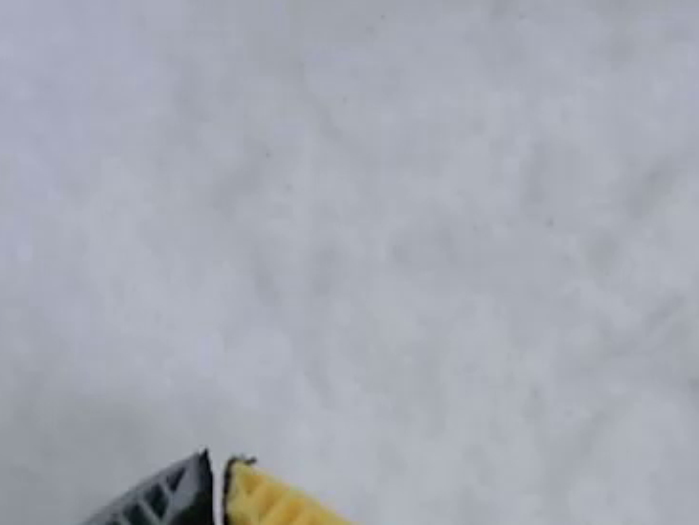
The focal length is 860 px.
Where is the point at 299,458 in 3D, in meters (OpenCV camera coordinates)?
(-0.008, 0.033, 0.143)

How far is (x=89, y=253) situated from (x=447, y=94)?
7.1 cm

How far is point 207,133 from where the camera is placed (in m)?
0.156

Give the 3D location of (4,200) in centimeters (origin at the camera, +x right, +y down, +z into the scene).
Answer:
(-6.1, -1.1, 15.0)

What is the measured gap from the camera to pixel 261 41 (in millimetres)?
162

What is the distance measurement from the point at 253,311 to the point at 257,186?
2.3 cm

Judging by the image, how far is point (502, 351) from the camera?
0.154 metres

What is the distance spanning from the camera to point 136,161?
0.504 feet

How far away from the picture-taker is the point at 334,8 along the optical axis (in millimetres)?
165

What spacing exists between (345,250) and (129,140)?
0.142ft

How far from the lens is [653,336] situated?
0.158 metres

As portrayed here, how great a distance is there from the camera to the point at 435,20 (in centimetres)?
16.8

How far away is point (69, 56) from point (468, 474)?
0.337 feet

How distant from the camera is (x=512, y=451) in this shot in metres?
0.149

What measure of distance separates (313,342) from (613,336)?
0.175ft

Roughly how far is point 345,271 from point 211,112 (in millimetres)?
38

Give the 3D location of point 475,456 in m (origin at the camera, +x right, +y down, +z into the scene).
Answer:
(0.022, 0.033, 0.148)

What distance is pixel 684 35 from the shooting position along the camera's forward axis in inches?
6.80
